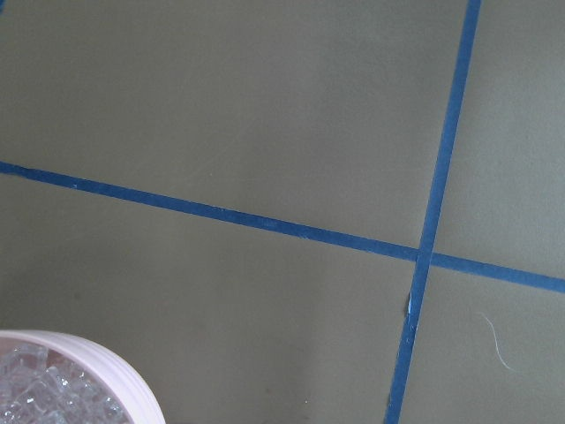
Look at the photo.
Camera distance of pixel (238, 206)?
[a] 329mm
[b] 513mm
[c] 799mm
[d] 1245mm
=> [a]
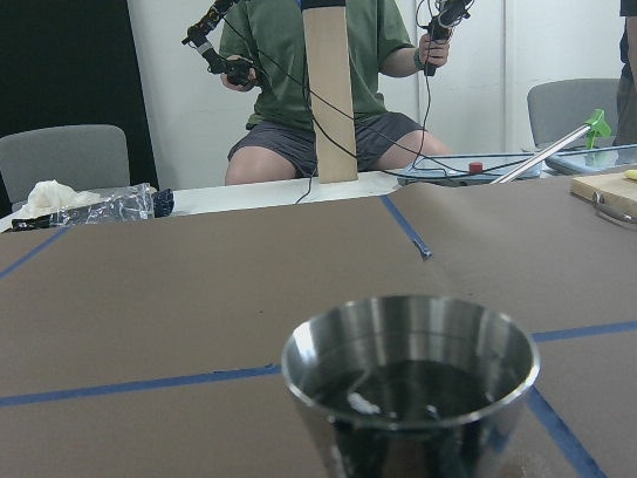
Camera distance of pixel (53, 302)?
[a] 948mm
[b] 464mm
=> [b]
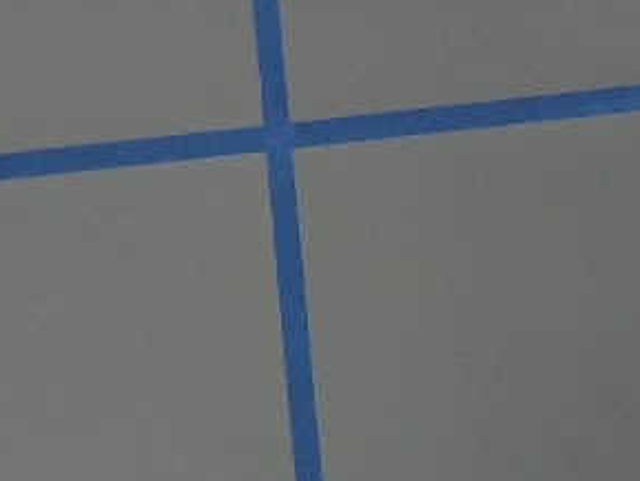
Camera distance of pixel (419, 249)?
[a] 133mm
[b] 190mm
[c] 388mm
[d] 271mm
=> [c]
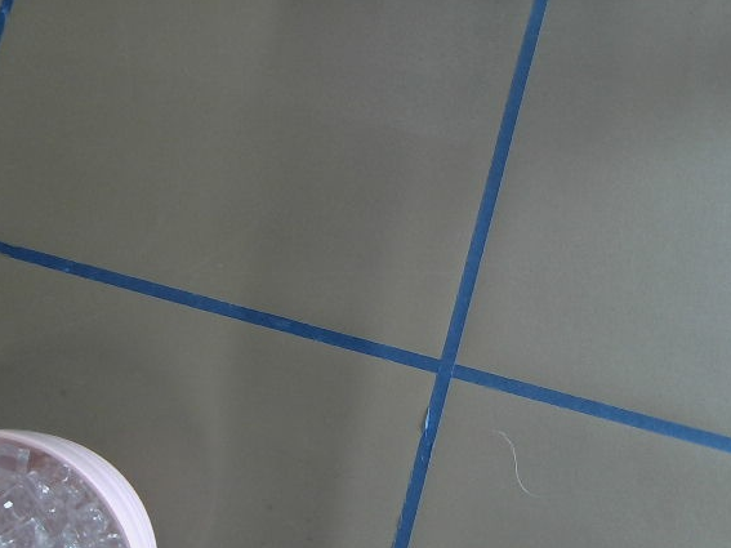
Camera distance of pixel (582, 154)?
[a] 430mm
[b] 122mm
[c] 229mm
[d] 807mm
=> [a]
